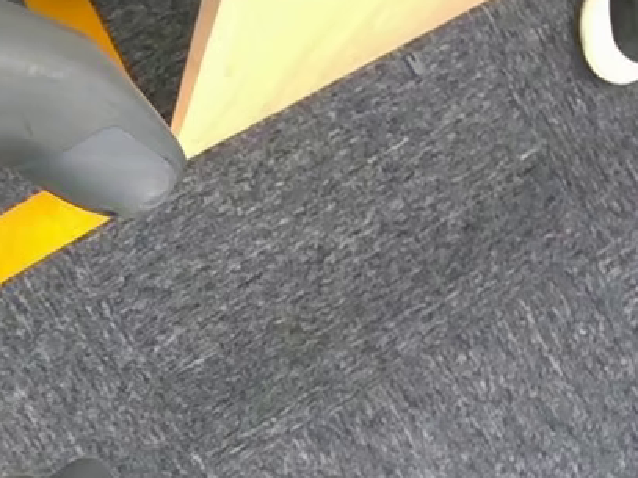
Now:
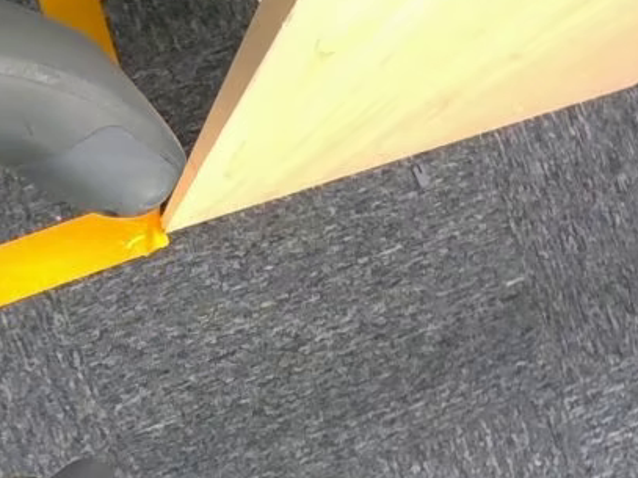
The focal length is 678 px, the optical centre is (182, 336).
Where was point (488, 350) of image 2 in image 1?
[514, 227]
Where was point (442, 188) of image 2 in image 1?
[439, 73]
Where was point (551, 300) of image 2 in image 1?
[568, 166]
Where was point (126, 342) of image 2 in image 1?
[151, 283]
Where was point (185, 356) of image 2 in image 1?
[213, 287]
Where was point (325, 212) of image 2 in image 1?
[325, 118]
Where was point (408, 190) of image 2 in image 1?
[405, 81]
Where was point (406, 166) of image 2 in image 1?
[399, 57]
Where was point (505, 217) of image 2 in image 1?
[507, 90]
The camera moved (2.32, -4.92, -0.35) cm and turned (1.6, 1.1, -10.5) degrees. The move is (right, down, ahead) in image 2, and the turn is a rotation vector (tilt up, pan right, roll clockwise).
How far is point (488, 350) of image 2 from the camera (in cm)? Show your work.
Match in image 1: (514, 227)
Lens distortion: small
With the camera's turn undone = (514, 227) rotated by (-1.6, -1.1, 10.5) degrees = (510, 307)
Disparity in y = 307 - 350 = -43 px
Pixels from centre = 307 - 336 = -29 px
Depth = (focal length × move down - pixels from centre × move ahead) / disparity = (678 × (-4.92) - (-29) × (-0.35)) / (-43) = (-3335.76 - 10.15) / (-43) = -3345.91 / (-43) = 77.8 cm
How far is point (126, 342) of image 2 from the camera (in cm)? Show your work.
Match in image 1: (151, 283)
Lens distortion: small
With the camera's turn undone = (151, 283) rotated by (-1.6, -1.1, 10.5) degrees = (147, 296)
Disparity in y = 296 - 342 = -46 px
Pixels from centre = 296 - 336 = -40 px
Depth = (focal length × move down - pixels from centre × move ahead) / disparity = (678 × (-4.92) - (-40) × (-0.35)) / (-46) = (-3335.76 - 14) / (-46) = -3349.76 / (-46) = 72.8 cm
